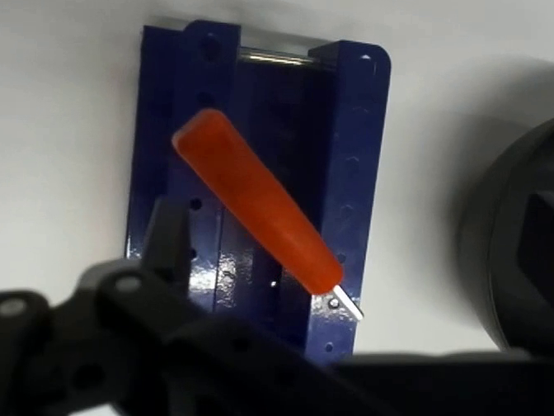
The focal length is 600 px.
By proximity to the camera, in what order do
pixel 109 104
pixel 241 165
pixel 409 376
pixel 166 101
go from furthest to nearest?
pixel 109 104
pixel 166 101
pixel 241 165
pixel 409 376

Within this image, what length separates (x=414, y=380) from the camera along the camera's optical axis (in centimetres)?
9.0

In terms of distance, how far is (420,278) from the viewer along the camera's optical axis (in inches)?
15.08

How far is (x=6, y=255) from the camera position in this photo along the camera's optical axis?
327 millimetres

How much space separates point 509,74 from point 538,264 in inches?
10.39

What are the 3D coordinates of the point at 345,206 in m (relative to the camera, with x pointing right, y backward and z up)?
(0.032, -0.286, 0.001)

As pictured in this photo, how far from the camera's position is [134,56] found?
0.33 m

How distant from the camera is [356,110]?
0.928 ft

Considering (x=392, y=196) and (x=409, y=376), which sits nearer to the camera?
(x=409, y=376)

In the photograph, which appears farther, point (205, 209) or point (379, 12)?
point (379, 12)

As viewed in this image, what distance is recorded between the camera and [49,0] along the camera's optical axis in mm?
321

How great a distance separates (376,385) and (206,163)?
0.421 feet

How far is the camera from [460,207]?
0.39 m

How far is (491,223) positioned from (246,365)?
27.0 centimetres

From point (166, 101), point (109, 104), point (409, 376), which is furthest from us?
point (109, 104)

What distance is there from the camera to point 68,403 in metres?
0.10

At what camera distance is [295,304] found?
30.6 cm

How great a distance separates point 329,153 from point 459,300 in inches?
6.52

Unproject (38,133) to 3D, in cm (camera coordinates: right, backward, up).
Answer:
(-13.0, -32.5, 4.1)

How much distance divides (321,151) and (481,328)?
0.19 m

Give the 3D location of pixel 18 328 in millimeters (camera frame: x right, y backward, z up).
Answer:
(-42, -97, -20)

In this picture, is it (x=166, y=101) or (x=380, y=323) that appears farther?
(x=380, y=323)

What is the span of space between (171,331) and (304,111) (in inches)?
9.54
